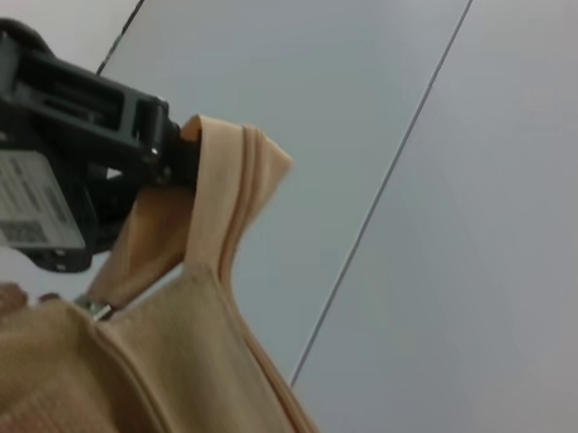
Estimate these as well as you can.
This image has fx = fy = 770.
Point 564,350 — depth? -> 0.459 meters
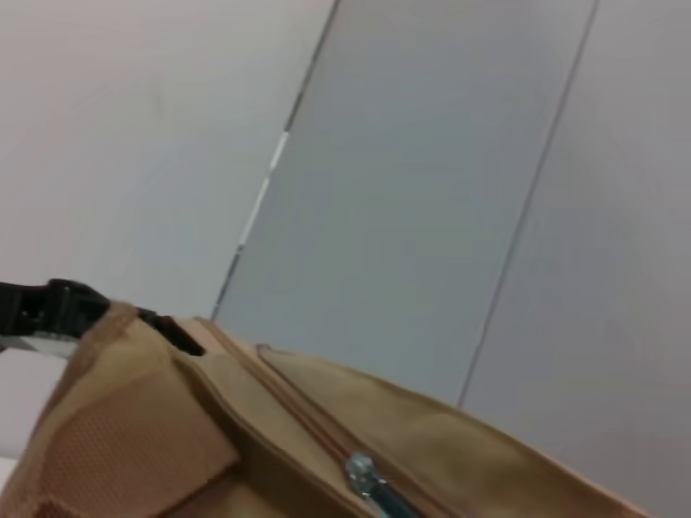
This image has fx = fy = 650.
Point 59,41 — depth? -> 0.715 meters
